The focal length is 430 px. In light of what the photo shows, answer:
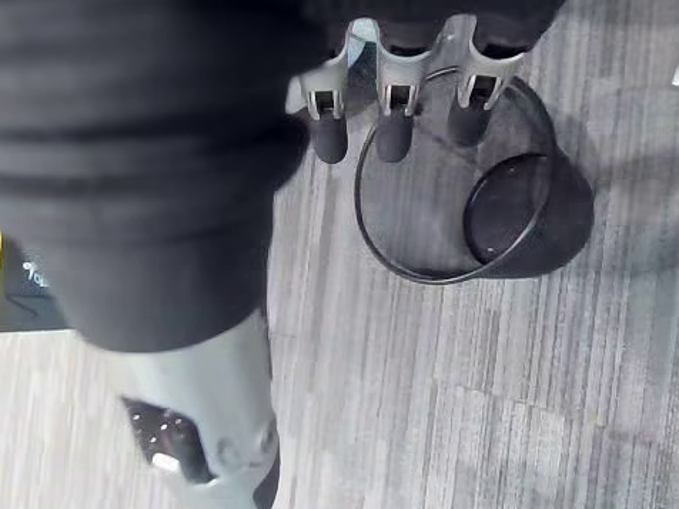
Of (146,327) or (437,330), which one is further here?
(437,330)

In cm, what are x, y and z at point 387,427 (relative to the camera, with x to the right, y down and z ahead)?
(8.0, 29.2, 72.2)

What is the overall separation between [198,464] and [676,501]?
64.6 centimetres

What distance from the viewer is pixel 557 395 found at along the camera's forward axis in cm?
58.8

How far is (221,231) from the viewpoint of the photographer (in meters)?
0.06

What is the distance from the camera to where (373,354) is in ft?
2.46

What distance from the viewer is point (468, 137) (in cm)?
17.7

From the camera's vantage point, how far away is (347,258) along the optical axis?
31.37 inches

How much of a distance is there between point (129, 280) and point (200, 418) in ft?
0.10

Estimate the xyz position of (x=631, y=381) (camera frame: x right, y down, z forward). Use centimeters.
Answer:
(36.3, 15.9, 54.0)

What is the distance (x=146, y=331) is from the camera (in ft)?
0.22

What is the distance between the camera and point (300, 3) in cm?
5.7

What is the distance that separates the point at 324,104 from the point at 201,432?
0.11 m

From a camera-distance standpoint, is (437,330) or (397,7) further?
(437,330)

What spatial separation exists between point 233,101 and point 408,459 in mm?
745

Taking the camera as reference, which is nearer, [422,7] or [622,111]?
[422,7]

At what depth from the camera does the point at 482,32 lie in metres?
0.11

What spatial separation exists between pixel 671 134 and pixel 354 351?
549mm

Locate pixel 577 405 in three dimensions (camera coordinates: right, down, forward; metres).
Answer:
(0.315, 0.201, 0.575)

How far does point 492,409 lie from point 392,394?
163 millimetres

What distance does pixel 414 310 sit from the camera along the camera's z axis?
2.350 ft
